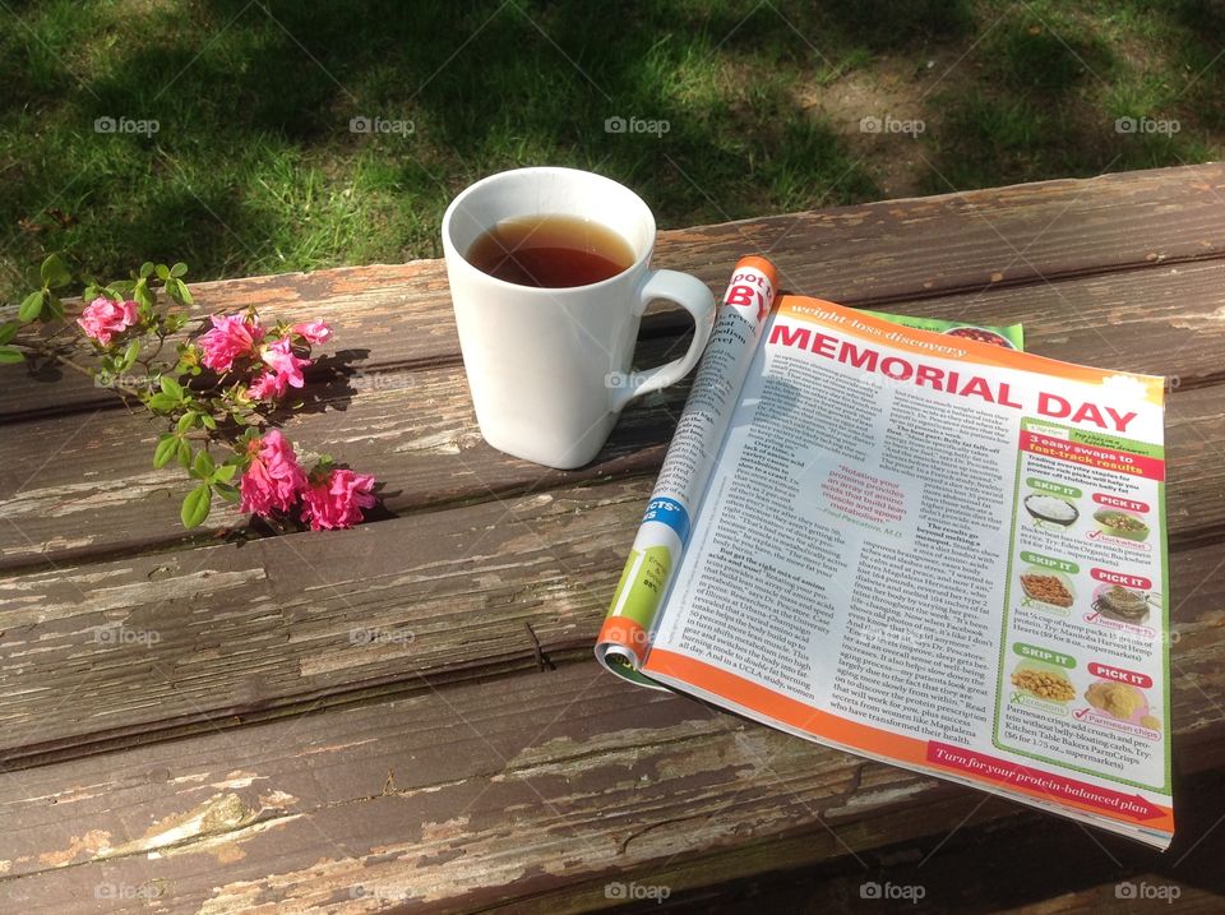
A straight line from the mug rim located at (546, 171) to the mug handle located at (701, 331) would be 9.3 cm long.
The point at (1170, 571) has a depth from the camera of 55.1 cm.
A straight line from the magazine located at (918, 554) to the dark brown tea located at (550, 252) would be 19.1 cm long.
The vector from the white mug located at (560, 329) to the point at (1059, 391) has a length of 22.7 cm.
From the lens, the magazine located at (918, 554) is about 54.0 cm away.
